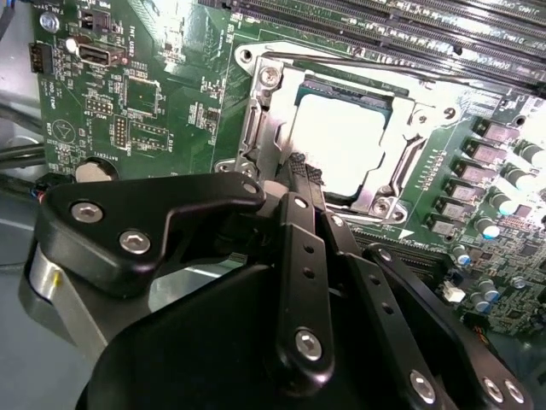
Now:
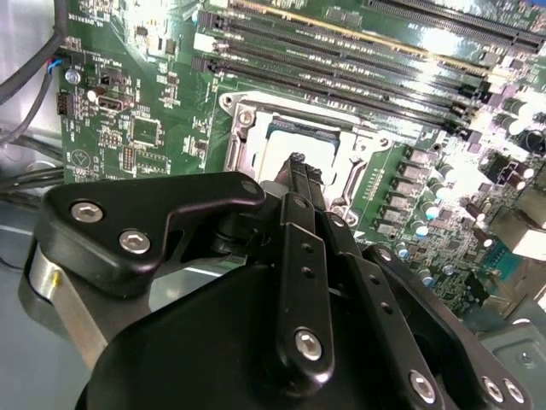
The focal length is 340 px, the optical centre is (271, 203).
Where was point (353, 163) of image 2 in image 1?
[407, 141]
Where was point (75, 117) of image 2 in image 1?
[55, 77]
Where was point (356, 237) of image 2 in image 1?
[402, 237]
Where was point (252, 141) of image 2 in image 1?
[276, 109]
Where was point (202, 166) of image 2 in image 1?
[212, 143]
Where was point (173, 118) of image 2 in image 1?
[176, 78]
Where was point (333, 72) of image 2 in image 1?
[388, 12]
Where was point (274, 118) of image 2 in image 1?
[306, 78]
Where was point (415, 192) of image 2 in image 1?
[485, 181]
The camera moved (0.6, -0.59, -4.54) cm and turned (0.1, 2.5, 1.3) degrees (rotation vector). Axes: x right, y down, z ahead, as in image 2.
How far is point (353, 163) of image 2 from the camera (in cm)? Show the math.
In image 1: (407, 141)
Lens distortion: small
With the camera's turn undone = (407, 141) rotated by (-0.1, -2.5, -1.3) degrees = (389, 140)
Shift in x = 389 - 353 = 36 px
Pixels from centre = 389 - 271 = 118 px
Depth = (focal length × move right - pixels from centre × move ahead) / shift = (340 × 0.6 - 118 × (-4.54)) / 36 = (204 - (-535.72)) / 36 = 739.72 / 36 = 20.5 cm
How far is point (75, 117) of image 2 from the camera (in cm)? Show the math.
In image 1: (55, 77)
Lens distortion: small
With the camera's turn undone = (55, 77) rotated by (-0.1, -2.5, -1.3) degrees = (31, 79)
Shift in x = 31 - 75 = -44 px
Pixels from centre = 31 - 271 = -240 px
Depth = (focal length × move right - pixels from centre × move ahead) / shift = (340 × 0.6 - (-240) × (-4.54)) / (-44) = (204 - 1089.6) / (-44) = -885.6 / (-44) = 20.1 cm
